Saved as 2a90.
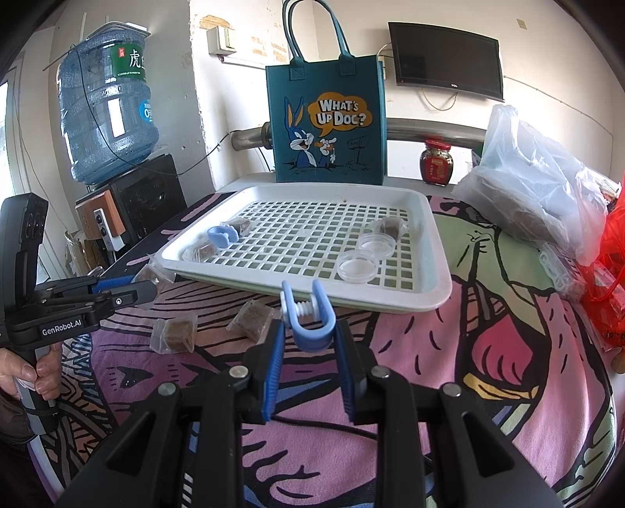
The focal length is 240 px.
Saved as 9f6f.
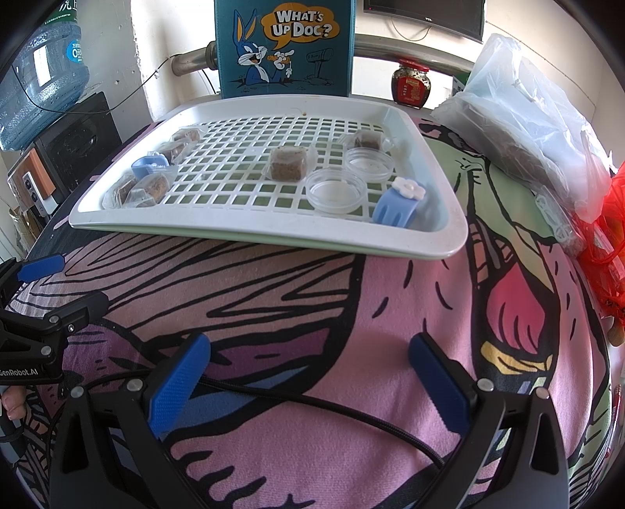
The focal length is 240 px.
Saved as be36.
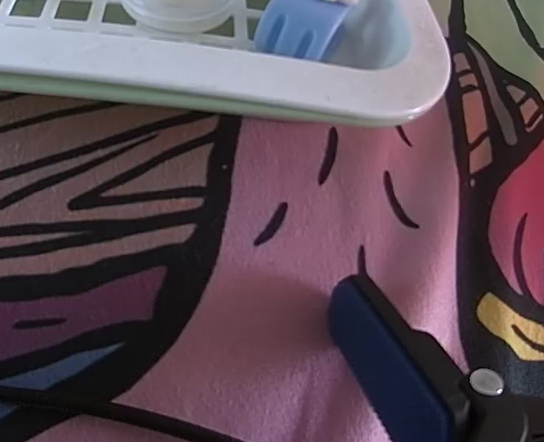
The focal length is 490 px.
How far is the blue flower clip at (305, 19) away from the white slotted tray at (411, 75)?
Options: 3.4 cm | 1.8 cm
3.4 cm

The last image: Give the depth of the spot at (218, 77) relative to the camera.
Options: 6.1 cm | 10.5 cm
10.5 cm

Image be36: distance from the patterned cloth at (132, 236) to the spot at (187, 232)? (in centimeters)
1.4 cm

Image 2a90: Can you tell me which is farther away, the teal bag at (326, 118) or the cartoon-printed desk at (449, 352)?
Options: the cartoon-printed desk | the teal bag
the teal bag

